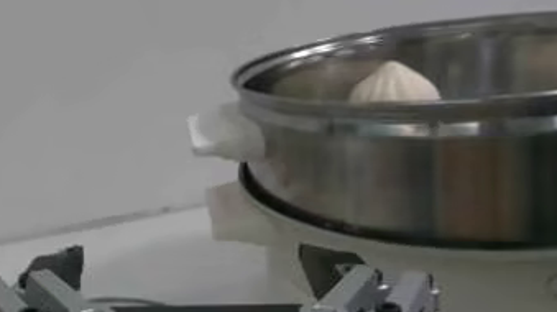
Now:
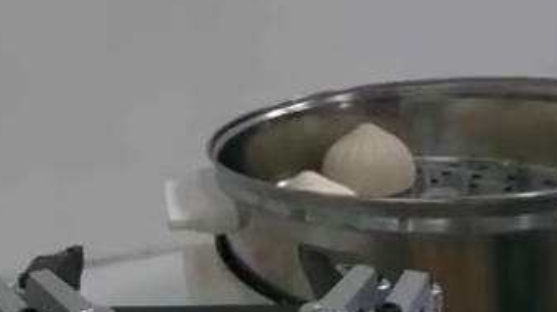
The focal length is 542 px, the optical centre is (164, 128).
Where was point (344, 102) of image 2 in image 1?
[370, 44]
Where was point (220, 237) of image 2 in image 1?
[245, 167]
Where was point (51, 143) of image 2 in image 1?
[69, 98]
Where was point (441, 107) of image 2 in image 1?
[469, 47]
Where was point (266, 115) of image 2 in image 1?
[291, 56]
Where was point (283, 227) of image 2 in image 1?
[311, 145]
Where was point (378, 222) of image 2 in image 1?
[407, 129]
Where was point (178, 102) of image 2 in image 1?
[196, 56]
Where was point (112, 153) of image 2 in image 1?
[129, 108]
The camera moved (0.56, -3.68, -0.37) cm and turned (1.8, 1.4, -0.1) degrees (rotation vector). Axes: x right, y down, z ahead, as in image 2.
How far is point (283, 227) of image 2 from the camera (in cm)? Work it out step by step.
Match in image 1: (311, 145)
Lens distortion: small
Corrected for the turn = (311, 145) rotated by (-1.8, -1.4, 0.1) degrees = (297, 162)
Shift in y = 162 - 227 = -65 px
Pixels from centre = 162 - 128 = 34 px
Depth = (focal length × move down - pixels from centre × move ahead) / shift = (542 × (-3.68) - 34 × (-0.37)) / (-65) = (-1994.56 - (-12.58)) / (-65) = -1981.98 / (-65) = 30.5 cm
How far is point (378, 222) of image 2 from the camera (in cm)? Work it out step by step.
Match in image 1: (407, 129)
Lens distortion: small
Corrected for the turn = (407, 129) rotated by (-1.8, -1.4, 0.1) degrees = (391, 146)
Shift in y = 146 - 222 = -76 px
Pixels from centre = 146 - 128 = 18 px
Depth = (focal length × move down - pixels from centre × move ahead) / shift = (542 × (-3.68) - 18 × (-0.37)) / (-76) = (-1994.56 - (-6.66)) / (-76) = -1987.9 / (-76) = 26.2 cm
